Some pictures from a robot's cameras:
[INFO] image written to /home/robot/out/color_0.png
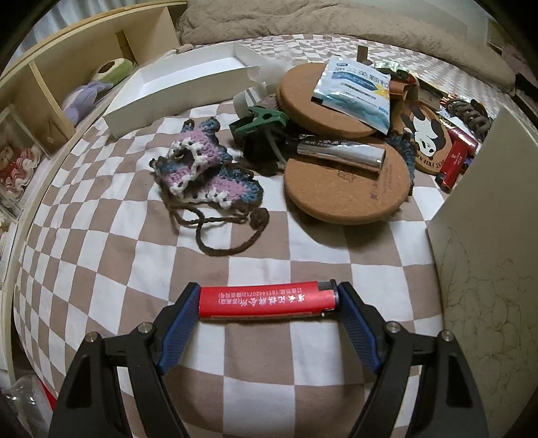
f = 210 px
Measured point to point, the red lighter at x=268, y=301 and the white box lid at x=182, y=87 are 28.9 centimeters apart.
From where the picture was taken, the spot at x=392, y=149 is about 13.7 centimeters away.
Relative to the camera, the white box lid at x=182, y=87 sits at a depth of 21.9 centimeters.
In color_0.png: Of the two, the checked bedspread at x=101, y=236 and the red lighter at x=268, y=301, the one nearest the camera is the red lighter.
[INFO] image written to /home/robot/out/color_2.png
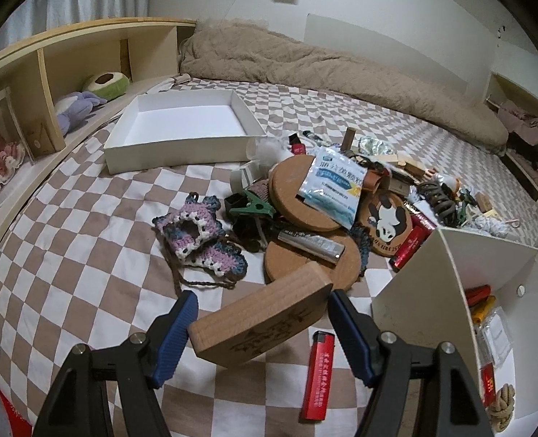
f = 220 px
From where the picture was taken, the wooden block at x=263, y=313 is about 9.6 centimeters away.
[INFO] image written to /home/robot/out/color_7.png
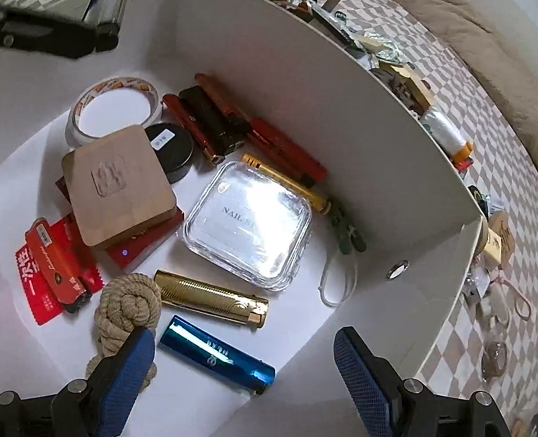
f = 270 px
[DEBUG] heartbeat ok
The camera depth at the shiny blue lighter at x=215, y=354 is 15.9 centimeters.
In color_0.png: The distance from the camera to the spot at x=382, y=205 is 11.5 centimeters.
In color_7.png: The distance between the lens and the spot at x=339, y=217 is 22.1 centimeters.
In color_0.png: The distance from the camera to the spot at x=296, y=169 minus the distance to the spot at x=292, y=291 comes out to 4.5 centimeters.
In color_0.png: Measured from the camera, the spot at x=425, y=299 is 10.6 centimeters away.
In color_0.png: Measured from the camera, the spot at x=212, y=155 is 15.2 centimeters away.
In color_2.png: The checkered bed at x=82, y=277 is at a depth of 16.7 centimeters.
